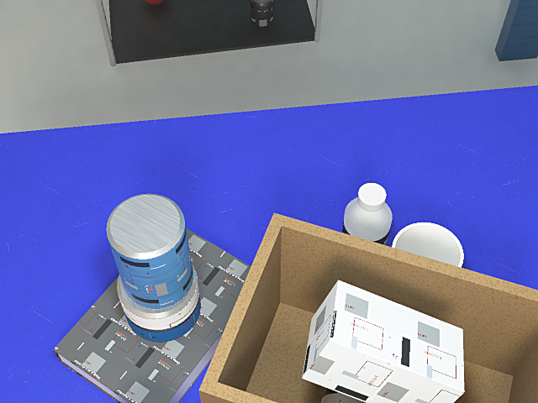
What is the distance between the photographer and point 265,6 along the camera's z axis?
7.423 feet

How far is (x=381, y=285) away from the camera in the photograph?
31.97 inches

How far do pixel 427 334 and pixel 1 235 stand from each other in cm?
56.1

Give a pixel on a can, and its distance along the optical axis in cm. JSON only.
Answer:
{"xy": [151, 250], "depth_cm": 72.0}

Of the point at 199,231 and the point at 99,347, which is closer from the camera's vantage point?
the point at 99,347

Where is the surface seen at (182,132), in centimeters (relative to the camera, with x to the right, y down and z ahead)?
(-11.9, -9.6, 107.7)

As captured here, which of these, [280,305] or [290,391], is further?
[280,305]

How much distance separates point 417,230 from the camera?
0.864 metres

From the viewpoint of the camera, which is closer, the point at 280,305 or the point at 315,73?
the point at 280,305

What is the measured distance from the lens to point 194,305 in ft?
2.748

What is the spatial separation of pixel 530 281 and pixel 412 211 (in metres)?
0.167

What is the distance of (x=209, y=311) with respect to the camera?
0.884m

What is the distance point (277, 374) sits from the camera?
34.38 inches

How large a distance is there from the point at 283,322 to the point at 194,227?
0.174 m

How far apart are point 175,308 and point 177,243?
0.350 ft

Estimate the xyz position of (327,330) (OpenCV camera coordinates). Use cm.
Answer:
(5.1, 11.2, 67.5)

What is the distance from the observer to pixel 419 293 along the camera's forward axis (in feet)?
2.623

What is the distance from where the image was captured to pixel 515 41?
2197mm
